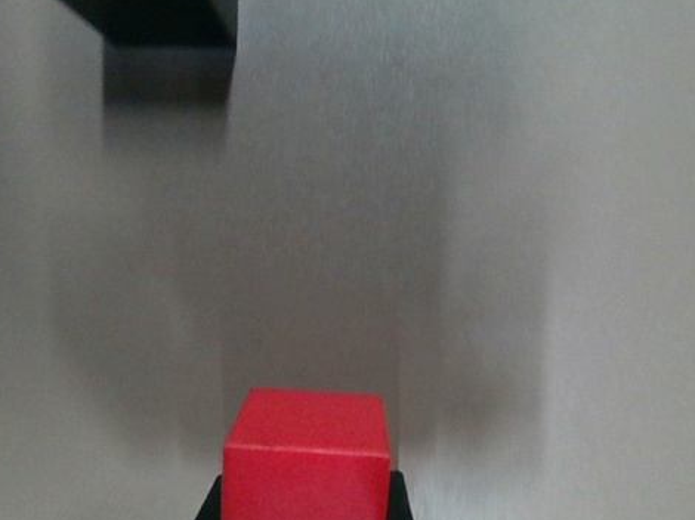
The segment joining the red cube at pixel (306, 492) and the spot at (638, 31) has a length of 14.6 cm.
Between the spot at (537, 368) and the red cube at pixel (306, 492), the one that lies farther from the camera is the spot at (537, 368).
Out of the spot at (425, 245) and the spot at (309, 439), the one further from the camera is the spot at (425, 245).
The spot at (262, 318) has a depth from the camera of 16.0 cm.
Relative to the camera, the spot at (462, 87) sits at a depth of 15.8 cm.
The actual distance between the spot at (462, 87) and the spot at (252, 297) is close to 8.2 cm.
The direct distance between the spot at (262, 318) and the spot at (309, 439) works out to 5.0 cm.
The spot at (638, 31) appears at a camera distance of 15.7 cm.
